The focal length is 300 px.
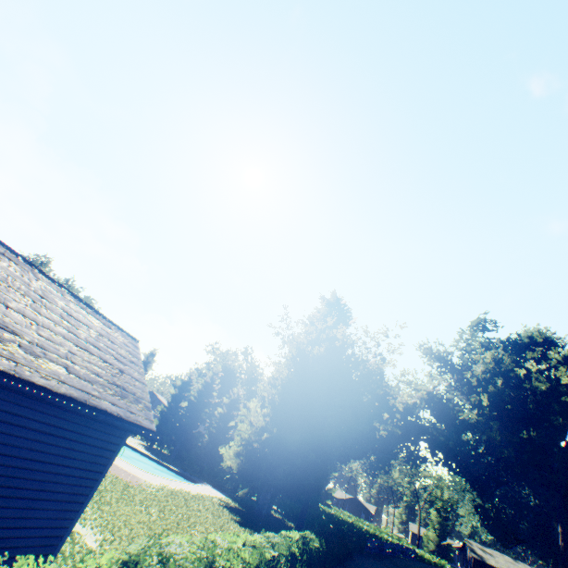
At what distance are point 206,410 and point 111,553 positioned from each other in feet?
147

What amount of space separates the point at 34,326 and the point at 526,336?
48292mm

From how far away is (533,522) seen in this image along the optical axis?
1679 inches

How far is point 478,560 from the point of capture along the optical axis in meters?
48.0

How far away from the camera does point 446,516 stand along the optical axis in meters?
69.1

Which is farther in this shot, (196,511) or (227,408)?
(227,408)

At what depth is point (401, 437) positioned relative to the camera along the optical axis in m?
43.4

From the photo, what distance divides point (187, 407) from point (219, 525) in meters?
29.8

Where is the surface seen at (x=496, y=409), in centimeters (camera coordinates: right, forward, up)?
(2869, 3919, -1704)

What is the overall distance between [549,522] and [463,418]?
2025cm

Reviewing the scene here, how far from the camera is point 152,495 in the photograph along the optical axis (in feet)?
56.4

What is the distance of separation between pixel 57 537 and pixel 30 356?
4345 mm

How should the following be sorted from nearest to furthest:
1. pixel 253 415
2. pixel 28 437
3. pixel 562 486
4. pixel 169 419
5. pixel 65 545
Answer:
pixel 28 437
pixel 65 545
pixel 253 415
pixel 562 486
pixel 169 419

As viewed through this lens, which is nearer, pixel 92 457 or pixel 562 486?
pixel 92 457

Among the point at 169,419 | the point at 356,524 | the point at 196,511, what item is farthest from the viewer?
the point at 356,524

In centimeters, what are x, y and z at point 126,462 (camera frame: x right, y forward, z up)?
(-1284, 2415, -1461)

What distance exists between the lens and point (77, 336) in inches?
309

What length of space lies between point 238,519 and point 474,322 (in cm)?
4200

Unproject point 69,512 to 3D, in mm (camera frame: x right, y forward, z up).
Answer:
(-4985, 6903, -5340)

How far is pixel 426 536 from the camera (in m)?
69.1

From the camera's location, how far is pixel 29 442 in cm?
602

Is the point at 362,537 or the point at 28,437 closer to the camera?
the point at 28,437

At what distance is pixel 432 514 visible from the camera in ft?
234
